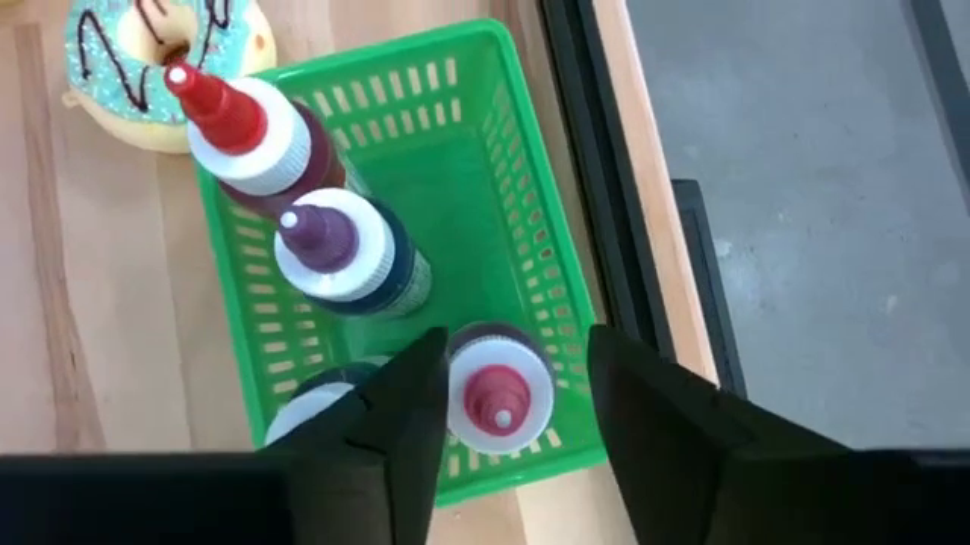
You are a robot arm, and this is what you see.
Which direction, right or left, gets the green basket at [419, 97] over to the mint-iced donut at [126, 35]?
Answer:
Left.
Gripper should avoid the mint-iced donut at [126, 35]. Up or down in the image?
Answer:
Down.
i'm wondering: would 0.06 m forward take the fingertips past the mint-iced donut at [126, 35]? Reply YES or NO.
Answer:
NO.
